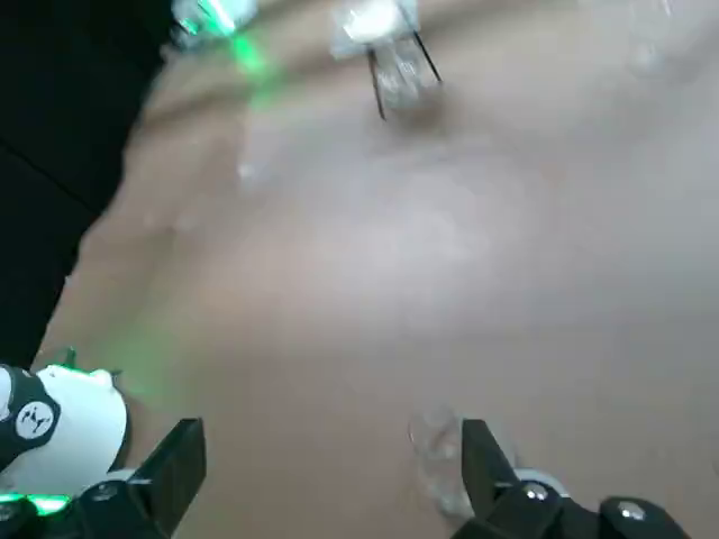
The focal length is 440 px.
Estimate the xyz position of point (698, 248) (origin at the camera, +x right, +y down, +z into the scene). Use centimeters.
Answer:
(33.3, -2.2, 42.6)

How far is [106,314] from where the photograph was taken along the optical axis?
0.694m

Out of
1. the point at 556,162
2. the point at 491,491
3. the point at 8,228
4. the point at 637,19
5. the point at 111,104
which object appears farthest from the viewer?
the point at 111,104

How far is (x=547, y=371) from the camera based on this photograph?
0.416 m

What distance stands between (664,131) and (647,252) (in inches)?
6.80

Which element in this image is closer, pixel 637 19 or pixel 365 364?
pixel 365 364

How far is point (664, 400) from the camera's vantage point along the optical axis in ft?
1.215

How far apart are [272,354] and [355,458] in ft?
0.561

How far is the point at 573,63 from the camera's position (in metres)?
0.621

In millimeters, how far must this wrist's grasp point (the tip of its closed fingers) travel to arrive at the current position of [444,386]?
309

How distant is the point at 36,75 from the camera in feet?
2.628

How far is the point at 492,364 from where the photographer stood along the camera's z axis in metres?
0.439

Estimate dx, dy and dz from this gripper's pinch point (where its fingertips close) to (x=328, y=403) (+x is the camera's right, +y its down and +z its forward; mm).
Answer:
(-27, 91, 323)

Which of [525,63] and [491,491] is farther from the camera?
[525,63]

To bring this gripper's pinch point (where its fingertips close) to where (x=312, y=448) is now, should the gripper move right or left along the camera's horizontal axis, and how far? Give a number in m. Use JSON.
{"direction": "left", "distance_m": 0.042}

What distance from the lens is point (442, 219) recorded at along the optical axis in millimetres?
557

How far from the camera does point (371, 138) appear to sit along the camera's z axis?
0.692m

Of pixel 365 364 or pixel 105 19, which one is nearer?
pixel 365 364

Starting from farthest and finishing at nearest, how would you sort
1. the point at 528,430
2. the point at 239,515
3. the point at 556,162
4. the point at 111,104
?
the point at 111,104 → the point at 556,162 → the point at 239,515 → the point at 528,430

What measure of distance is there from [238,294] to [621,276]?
472 millimetres

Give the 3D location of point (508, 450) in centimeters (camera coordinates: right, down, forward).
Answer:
(13.3, 16.3, 39.2)

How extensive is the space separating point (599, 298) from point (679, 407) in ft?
0.383

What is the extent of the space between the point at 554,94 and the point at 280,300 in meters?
0.474

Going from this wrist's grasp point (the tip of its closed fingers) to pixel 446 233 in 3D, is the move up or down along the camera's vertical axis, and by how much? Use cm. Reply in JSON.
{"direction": "up", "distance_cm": 10.3}

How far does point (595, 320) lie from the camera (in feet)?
1.394

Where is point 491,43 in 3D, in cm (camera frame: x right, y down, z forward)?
(21.5, -37.7, 71.2)

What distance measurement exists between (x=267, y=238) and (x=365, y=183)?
168 millimetres
